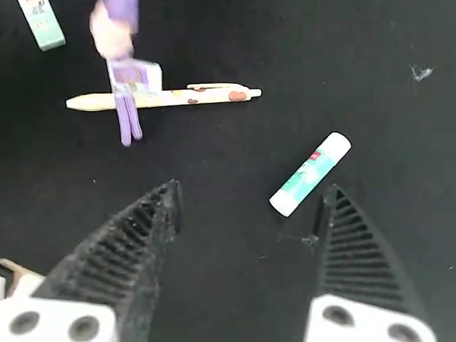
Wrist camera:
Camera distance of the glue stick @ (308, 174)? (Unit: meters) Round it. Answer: Somewhere near 0.31 meters.
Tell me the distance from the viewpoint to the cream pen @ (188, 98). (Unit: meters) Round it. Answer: About 0.28 meters from the camera.
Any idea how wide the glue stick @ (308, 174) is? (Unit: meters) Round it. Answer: roughly 0.02 meters
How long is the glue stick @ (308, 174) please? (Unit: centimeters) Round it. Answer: Around 9 centimeters, longest side.
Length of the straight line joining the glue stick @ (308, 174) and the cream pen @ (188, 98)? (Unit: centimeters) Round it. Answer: Looks like 12 centimeters.
